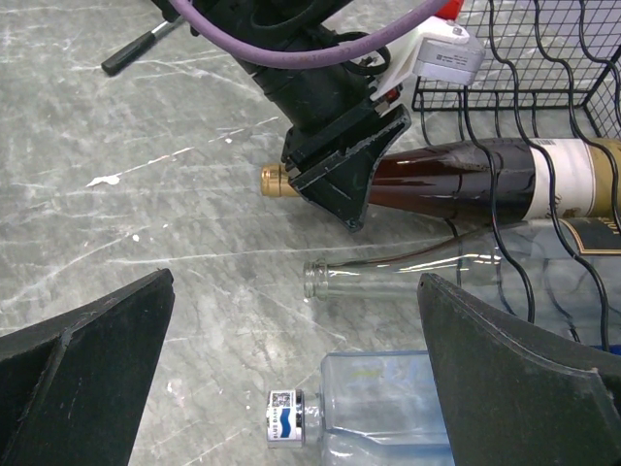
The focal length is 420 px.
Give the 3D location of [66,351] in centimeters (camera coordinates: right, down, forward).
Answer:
(-5.1, 2.5, 8.7)

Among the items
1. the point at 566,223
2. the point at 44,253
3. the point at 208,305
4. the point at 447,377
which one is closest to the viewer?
the point at 447,377

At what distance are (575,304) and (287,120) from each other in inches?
12.88

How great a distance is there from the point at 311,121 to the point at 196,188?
6.86 inches

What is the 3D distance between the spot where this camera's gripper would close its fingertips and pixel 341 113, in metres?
0.18

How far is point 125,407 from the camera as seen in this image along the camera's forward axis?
0.11m

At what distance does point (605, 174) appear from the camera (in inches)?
13.08

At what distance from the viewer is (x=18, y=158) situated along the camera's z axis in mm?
449

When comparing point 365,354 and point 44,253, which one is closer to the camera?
point 365,354

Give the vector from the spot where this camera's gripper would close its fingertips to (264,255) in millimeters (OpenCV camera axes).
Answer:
(-36, 3, 234)

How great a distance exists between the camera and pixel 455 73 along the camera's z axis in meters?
0.28

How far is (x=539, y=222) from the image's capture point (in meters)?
0.31

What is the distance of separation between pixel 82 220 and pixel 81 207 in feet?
0.06

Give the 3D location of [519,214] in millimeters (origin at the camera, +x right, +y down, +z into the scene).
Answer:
(170, -15, 341)

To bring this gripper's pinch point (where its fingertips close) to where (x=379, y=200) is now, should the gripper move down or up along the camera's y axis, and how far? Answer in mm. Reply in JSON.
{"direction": "up", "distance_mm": 45}

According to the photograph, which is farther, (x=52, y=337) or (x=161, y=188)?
(x=161, y=188)

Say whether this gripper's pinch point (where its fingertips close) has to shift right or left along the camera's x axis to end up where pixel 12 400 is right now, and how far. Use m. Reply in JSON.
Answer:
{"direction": "left", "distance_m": 0.045}

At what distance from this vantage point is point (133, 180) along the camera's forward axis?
16.96 inches

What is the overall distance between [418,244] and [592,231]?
13.7cm

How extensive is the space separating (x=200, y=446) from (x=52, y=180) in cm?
30.9

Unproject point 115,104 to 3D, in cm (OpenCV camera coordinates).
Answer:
(-22.8, -15.1, 48.9)

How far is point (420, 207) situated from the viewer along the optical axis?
1.161 ft

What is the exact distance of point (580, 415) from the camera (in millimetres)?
58

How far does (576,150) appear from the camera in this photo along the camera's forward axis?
0.34 m

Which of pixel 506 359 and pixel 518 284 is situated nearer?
pixel 506 359

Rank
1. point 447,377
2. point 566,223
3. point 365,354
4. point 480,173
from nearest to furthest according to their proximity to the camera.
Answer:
point 447,377, point 365,354, point 566,223, point 480,173

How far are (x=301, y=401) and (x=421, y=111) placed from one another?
1.120ft
